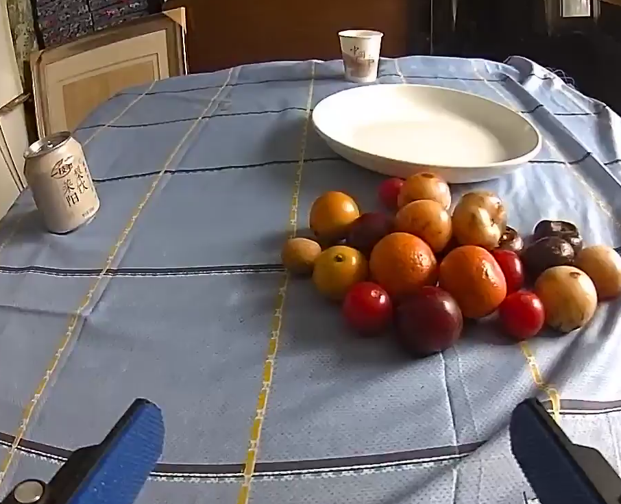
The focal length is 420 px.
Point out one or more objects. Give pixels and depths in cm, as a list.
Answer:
- white plate (424,137): 46.9 cm
- tabletop (136,315): 28.0 cm
- can (62,192): 35.1 cm
- cup (360,55): 63.3 cm

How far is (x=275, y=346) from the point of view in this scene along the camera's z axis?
25.0 cm

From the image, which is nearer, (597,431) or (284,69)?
(597,431)

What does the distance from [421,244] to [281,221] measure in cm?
13.9

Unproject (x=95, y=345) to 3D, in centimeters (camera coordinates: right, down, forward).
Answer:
(-14.9, 6.1, 26.0)

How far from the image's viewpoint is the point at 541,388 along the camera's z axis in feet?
0.656

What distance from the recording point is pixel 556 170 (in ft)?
1.365

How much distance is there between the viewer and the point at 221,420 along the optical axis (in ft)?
0.679

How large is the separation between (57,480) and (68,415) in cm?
18.4

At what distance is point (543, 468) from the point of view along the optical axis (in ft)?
0.255

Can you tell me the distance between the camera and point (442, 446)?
0.179 m

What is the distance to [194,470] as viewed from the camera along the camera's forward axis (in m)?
0.181

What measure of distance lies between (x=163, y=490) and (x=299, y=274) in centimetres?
17.6

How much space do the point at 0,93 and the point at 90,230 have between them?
4.528 feet

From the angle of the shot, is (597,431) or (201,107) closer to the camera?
(597,431)

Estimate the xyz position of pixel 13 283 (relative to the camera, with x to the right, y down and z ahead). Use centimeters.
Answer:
(-27.3, 2.2, 31.7)

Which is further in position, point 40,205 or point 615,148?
point 615,148

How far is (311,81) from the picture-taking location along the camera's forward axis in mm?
676
